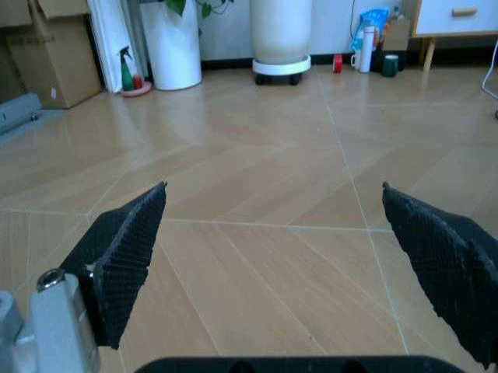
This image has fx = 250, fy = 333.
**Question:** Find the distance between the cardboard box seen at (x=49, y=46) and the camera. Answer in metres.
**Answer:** approx. 1.442m

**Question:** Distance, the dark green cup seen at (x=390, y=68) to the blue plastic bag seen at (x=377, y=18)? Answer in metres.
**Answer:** approx. 0.334m

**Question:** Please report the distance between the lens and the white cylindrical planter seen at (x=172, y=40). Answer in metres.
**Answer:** approx. 1.614m

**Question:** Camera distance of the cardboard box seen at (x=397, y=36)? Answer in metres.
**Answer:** approx. 1.563m

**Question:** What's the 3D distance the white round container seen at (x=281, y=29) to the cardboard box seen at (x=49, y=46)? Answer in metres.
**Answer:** approx. 1.352m

